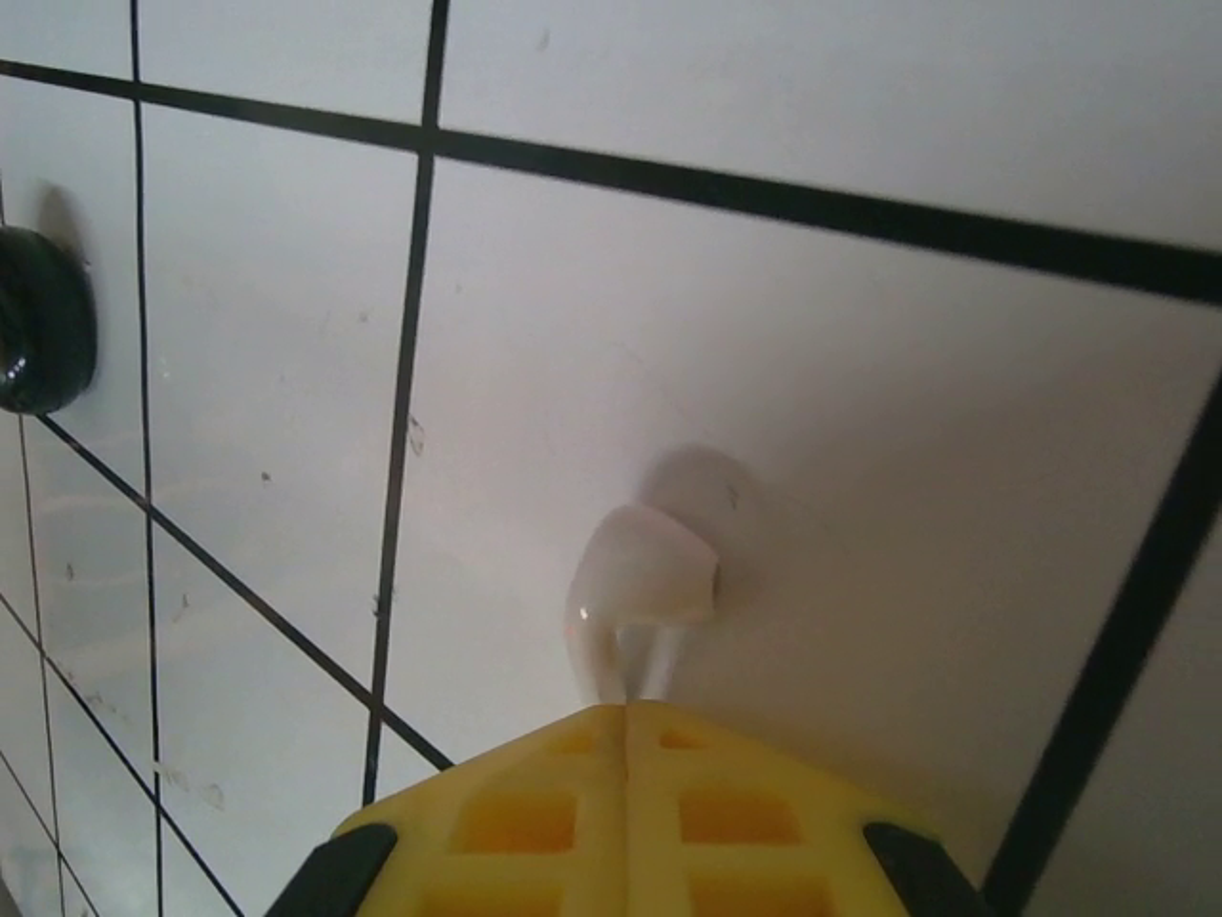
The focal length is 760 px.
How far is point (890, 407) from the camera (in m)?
0.074
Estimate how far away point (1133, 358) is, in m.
0.061
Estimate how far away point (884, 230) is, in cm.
7.2
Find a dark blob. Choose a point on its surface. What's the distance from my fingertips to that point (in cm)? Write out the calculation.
Where the fingertips would meet: pixel (627, 744), depth: about 9.3 cm
Dark blob: pixel (39, 321), depth: about 18.6 cm
Forward = object depth - fingertip depth = 18.6 - 9.3 = 9.3 cm
Right of the fingertips: about -14.5 cm
Down from the fingertips: about -7.0 cm
Straight-line distance = sqrt(forward^2 + right^2 + down^2) = sqrt(9.3^2 + (-14.5)^2 + (-7.0)^2) = 18.6 cm
